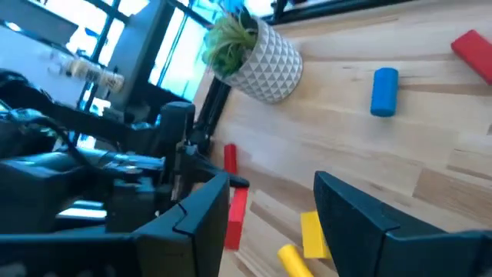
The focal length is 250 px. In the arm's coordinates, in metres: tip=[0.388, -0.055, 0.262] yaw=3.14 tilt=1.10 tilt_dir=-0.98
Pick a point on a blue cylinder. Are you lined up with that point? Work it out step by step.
Blue cylinder: at (385, 88)
Where the gripper would land if lowered straight down: (444, 232)
Gap right in the image ~ -0.005 m
Gap up in the image ~ 0.183 m
Image right, in the arm's axes = (cos(yaw), sin(yaw)) = (cos(3.14), sin(3.14)) = (-1.000, 0.002)
Image up, in the arm's axes = (-sin(yaw), cos(yaw)) = (-0.002, -1.000)
Move = gap right * image right + gap up * image up = -0.005 * (-1.000, 0.002) + 0.183 * (-0.002, -1.000) = (0.005, -0.183) m
New position = tip + move = (0.388, -0.055) + (0.005, -0.183) = (0.393, -0.238) m
Length of the move = sqrt(0.005**2 + (-0.183)**2) = 0.183 m
Lined up (within 0.02 m)? 0.183 >= 0.02, so no
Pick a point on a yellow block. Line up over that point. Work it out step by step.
Yellow block: at (317, 251)
Where the gripper would land if lowered straight down: (444, 232)
Gap right in the image ~ -0.145 m
Gap up in the image ~ -0.014 m
Image right, in the arm's axes = (cos(yaw), sin(yaw)) = (cos(3.14), sin(3.14)) = (-1.000, 0.002)
Image up, in the arm's axes = (-sin(yaw), cos(yaw)) = (-0.002, -1.000)
Move = gap right * image right + gap up * image up = -0.145 * (-1.000, 0.002) + (-0.014) * (-0.002, -1.000) = (0.145, 0.014) m
New position = tip + move = (0.388, -0.055) + (0.145, 0.014) = (0.533, -0.041) m
Length of the move = sqrt(0.145**2 + 0.014**2) = 0.146 m
Lined up to begin with (within 0.02 m)? 0.146 >= 0.02, so no
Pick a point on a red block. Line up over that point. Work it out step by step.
Red block: at (472, 47)
Where the gripper would land if lowered straight down: (444, 232)
Gap right in the image ~ 0.091 m
Gap up in the image ~ 0.194 m
Image right, in the arm's axes = (cos(yaw), sin(yaw)) = (cos(3.14), sin(3.14)) = (-1.000, 0.002)
Image up, in the arm's axes = (-sin(yaw), cos(yaw)) = (-0.002, -1.000)
Move = gap right * image right + gap up * image up = 0.091 * (-1.000, 0.002) + 0.194 * (-0.002, -1.000) = (-0.091, -0.194) m
New position = tip + move = (0.388, -0.055) + (-0.091, -0.194) = (0.297, -0.249) m
Length of the move = sqrt((-0.091)**2 + (-0.194)**2) = 0.214 m
Lined up to begin with (within 0.02 m)? 0.214 >= 0.02, so no
